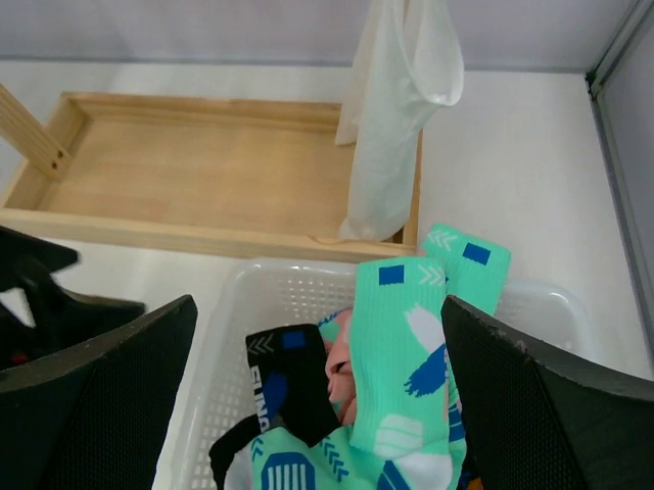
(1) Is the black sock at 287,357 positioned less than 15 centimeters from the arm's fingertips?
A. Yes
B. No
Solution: B. No
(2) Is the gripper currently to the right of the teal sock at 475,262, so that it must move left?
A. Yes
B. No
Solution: B. No
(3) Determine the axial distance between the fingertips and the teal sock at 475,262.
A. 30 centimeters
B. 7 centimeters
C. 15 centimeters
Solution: C. 15 centimeters
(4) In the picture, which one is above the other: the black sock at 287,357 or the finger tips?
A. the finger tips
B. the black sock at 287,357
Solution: A. the finger tips
